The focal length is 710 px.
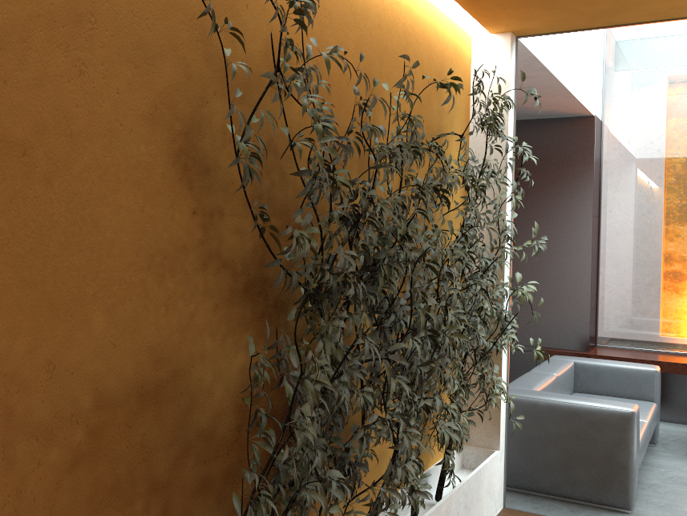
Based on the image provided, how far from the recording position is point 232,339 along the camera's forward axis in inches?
94.3

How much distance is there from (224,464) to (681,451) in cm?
491

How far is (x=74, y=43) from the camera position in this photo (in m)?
1.76

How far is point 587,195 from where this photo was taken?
725 cm

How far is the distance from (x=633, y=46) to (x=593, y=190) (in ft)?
5.37

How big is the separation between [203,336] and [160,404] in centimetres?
26

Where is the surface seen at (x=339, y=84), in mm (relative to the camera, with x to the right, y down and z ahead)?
(-17, -732, 2988)

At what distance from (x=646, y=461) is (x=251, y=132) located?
4.85 metres

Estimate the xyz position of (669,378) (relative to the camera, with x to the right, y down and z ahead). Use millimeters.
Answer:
(3143, 1157, 6933)

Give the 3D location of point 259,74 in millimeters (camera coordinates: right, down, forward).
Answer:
(-295, -643, 2473)

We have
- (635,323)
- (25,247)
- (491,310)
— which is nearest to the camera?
(25,247)

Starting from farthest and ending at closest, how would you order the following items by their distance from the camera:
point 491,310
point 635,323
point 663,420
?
point 635,323, point 663,420, point 491,310

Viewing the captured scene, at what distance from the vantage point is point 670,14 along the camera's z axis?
13.1 ft

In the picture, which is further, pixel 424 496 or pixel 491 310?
pixel 491 310

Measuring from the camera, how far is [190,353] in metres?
2.21

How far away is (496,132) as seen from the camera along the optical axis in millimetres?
3834

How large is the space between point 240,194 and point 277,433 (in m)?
0.92

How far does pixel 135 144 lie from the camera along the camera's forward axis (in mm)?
1964

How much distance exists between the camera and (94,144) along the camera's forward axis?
1836mm

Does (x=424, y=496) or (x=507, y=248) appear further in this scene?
(x=507, y=248)

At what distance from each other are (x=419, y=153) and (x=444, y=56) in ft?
4.51

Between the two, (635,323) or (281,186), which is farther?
(635,323)

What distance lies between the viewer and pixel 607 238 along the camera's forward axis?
25.0 feet
